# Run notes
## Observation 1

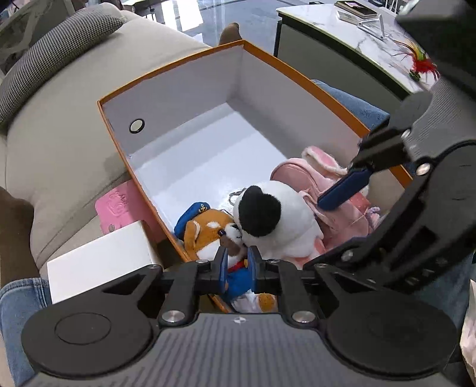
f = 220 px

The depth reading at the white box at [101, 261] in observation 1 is 19.0 cm.
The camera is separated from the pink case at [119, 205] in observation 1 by 24.6 cm.
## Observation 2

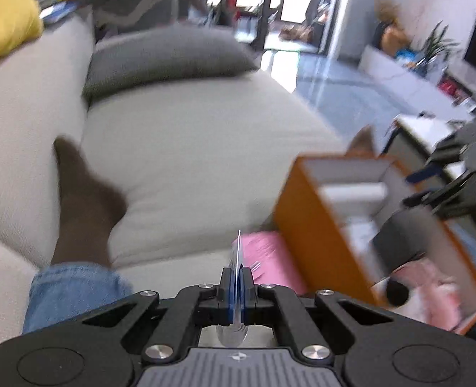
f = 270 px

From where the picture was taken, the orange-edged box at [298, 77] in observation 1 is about 21.4 cm away.
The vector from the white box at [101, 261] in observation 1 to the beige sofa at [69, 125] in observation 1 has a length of 31.1 cm.
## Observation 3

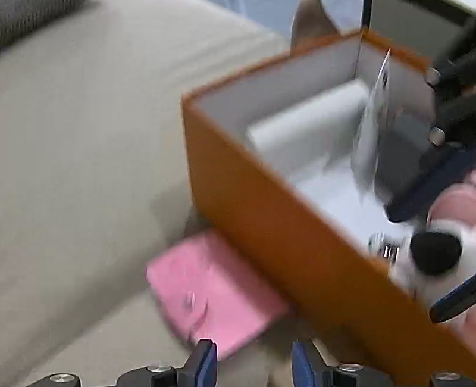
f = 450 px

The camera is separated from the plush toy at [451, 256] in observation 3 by 23.7 cm.
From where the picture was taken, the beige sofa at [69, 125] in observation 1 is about 31.7 cm away.
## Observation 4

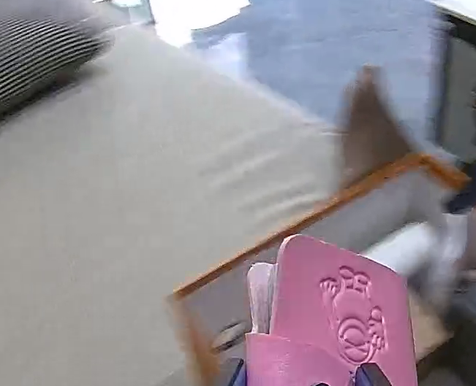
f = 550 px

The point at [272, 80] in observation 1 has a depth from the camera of 25.3 cm.
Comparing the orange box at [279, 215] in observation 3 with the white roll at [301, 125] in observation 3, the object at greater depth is the white roll.
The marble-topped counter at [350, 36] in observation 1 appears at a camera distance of 46.9 cm.
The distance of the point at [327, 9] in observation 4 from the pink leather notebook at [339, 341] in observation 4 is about 172.2 cm.
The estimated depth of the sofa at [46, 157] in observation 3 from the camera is 46.6 cm.
